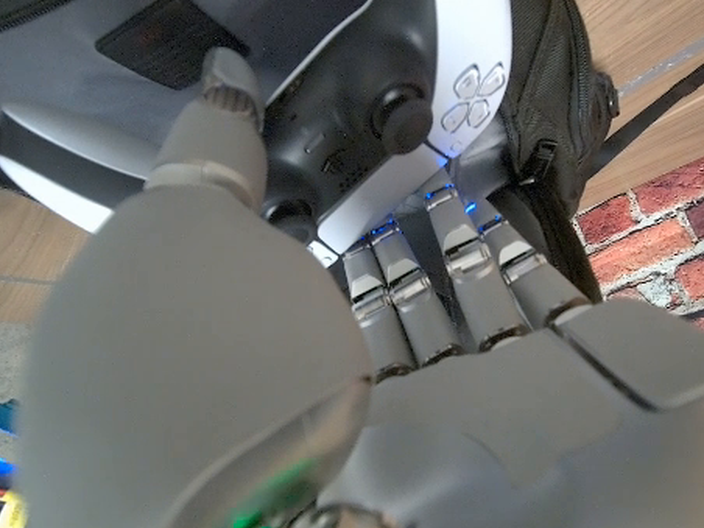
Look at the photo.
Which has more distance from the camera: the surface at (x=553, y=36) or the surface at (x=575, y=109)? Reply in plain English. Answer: My answer is the surface at (x=575, y=109).
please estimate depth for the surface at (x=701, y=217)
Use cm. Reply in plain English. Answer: That's 46.7 centimeters.
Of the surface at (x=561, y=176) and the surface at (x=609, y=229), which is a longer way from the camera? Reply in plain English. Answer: The surface at (x=609, y=229) is the more distant one.
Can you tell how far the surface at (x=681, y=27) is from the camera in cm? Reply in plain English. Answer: Roughly 28.1 centimeters.
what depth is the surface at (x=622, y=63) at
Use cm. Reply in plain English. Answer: About 31.1 centimeters from the camera.
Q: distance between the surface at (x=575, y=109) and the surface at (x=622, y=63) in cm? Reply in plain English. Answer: Best guess: 20.3 centimeters.
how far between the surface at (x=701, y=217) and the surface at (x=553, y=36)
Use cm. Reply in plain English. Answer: I'd say 53.6 centimeters.
